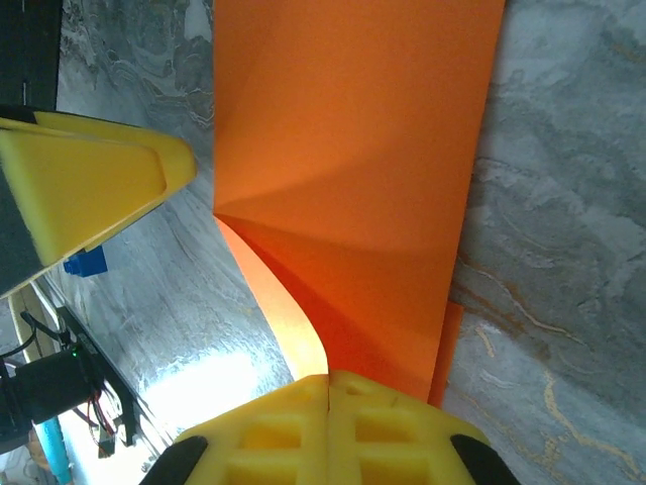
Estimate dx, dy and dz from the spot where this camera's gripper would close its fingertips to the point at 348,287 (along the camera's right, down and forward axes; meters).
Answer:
(0.007, -0.021, 0.035)

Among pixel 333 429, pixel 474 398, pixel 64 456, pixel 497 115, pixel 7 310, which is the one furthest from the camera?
pixel 64 456

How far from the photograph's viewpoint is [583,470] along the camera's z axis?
0.10 meters

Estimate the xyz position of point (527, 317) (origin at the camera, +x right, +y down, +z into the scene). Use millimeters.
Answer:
(50, 18, 96)

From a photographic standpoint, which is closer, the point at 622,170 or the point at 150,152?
the point at 622,170

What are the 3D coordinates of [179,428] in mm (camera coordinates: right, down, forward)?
(-110, 140, 295)

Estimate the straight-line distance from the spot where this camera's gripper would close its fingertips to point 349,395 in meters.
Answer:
0.02

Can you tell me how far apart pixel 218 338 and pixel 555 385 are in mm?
166

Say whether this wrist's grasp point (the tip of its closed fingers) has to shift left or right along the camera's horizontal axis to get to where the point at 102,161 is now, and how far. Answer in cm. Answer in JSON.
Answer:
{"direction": "left", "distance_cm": 6.3}

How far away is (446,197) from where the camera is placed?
10.2 centimetres

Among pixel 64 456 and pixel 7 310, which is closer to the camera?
pixel 7 310

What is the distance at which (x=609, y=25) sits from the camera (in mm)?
73

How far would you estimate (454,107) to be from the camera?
3.77 inches

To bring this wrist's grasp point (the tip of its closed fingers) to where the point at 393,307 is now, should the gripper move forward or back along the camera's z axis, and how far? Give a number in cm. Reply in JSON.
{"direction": "forward", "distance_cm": 2.6}

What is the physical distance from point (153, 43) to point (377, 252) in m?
0.16

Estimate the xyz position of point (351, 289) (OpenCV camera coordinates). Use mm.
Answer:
(9, 15, 127)

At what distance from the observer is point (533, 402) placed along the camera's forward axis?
0.328ft

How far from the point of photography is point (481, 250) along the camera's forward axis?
0.10 metres

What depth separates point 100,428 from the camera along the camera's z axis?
0.43 meters

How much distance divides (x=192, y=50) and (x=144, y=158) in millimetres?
78

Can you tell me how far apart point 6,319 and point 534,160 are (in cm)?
79.5

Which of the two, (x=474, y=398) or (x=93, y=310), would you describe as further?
(x=93, y=310)

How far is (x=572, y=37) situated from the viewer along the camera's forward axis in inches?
3.04

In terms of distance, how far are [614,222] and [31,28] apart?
343mm

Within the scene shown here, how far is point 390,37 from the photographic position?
102 millimetres

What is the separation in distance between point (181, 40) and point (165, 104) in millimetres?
35

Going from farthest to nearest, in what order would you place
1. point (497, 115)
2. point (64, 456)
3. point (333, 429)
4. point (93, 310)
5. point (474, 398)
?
point (64, 456), point (93, 310), point (474, 398), point (497, 115), point (333, 429)
